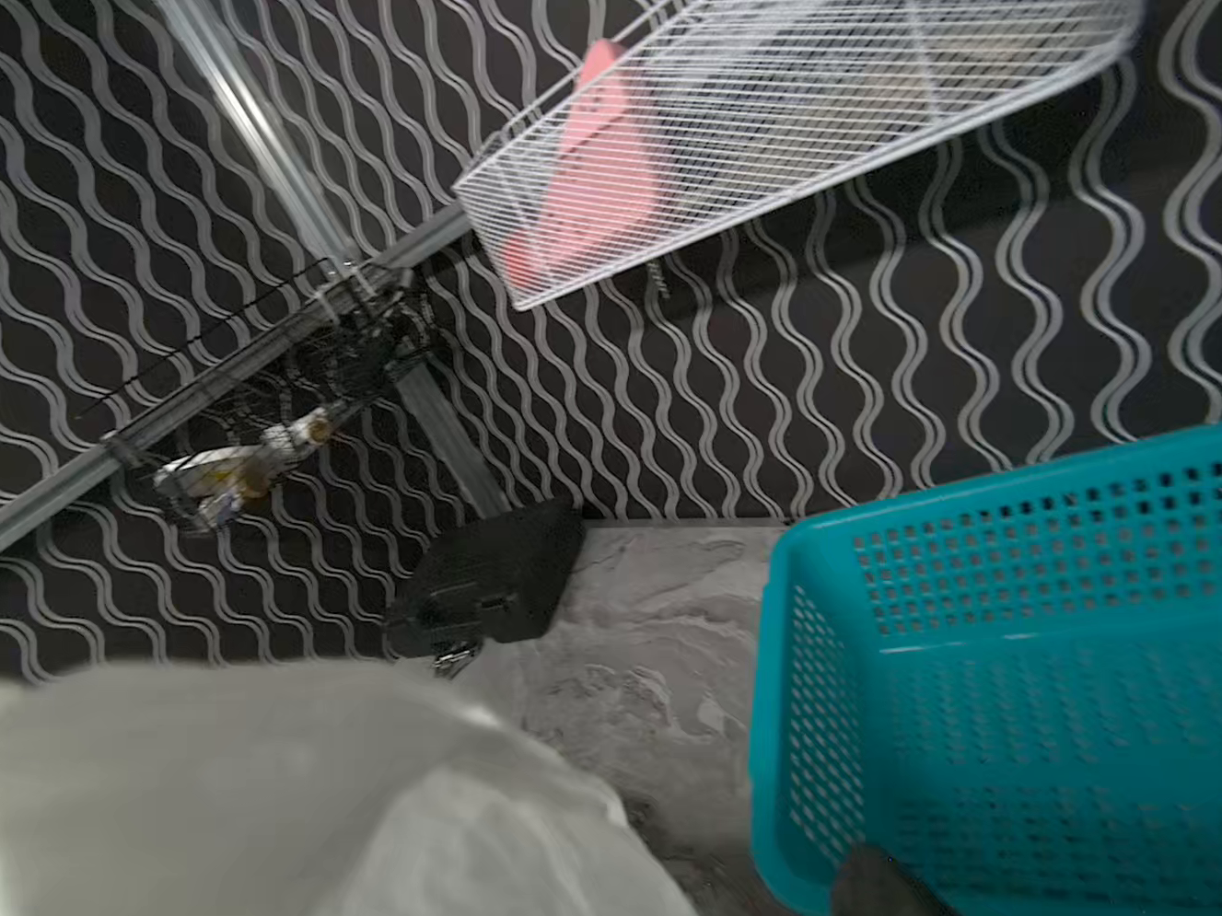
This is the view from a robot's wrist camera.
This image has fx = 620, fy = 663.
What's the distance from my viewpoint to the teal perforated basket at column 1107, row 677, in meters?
0.373 metres.
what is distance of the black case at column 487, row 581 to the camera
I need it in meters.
0.736 metres.
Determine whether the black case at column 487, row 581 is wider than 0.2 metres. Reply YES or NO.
YES.
